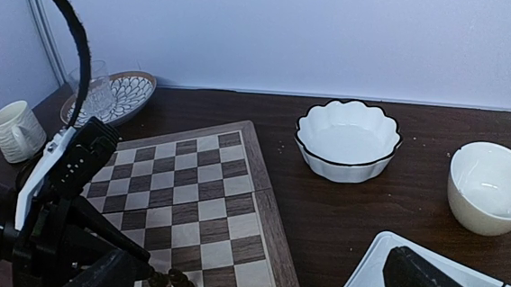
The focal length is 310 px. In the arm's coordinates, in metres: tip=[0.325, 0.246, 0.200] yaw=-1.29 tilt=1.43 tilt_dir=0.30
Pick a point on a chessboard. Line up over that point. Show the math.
Chessboard: pixel (189, 195)
Spot straight below the gripper: below the picture
Gap right in the picture ≈ -0.101 m
Gap up in the picture ≈ 0.185 m
Picture right, in the arm's axes = (cos(yaw), sin(yaw)) = (cos(-1.29), sin(-1.29)) = (0.277, -0.961)
Picture up, in the arm's axes = (-sin(yaw), cos(yaw)) = (0.961, 0.277)
Move = gap right × picture right + gap up × picture up = -0.101 × (0.277, -0.961) + 0.185 × (0.961, 0.277) = (0.150, 0.148) m
New position = tip + move = (0.325, 0.246) + (0.150, 0.148) = (0.475, 0.394) m
Length of the move = √(0.150² + 0.148²) = 0.211 m
Lined up before the move (within 0.02 m)? 0.211 ≥ 0.02, so no
